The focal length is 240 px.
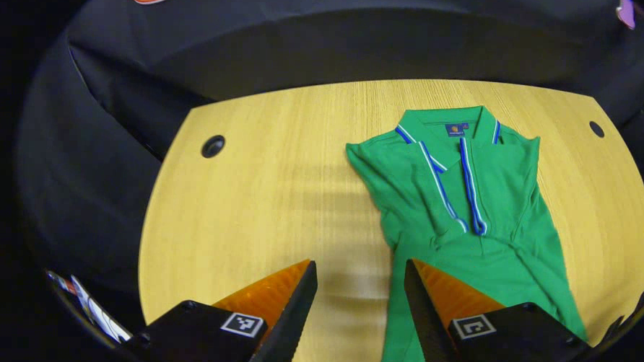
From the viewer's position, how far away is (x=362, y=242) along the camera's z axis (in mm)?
254

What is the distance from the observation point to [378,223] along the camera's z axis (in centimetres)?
26.0

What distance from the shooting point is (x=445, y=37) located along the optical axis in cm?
28.0

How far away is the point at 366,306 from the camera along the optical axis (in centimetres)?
21.3

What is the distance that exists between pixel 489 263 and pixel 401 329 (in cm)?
12.8

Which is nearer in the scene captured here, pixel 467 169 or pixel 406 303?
pixel 406 303

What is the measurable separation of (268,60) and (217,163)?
0.767 feet

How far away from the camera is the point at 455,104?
0.332 m

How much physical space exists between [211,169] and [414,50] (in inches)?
16.89

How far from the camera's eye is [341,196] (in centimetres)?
29.1

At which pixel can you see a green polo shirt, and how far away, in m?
[478, 227], 0.211 m

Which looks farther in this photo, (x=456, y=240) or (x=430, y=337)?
(x=456, y=240)

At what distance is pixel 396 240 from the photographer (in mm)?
241

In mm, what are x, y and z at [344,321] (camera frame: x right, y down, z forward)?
(15, 175, 210)

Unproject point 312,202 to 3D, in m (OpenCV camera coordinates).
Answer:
(-0.012, 0.032, 0.296)

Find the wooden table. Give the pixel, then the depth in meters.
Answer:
(254, 213), 0.310 meters

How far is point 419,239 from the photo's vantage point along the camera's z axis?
23.5 centimetres

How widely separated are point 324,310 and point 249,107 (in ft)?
1.410
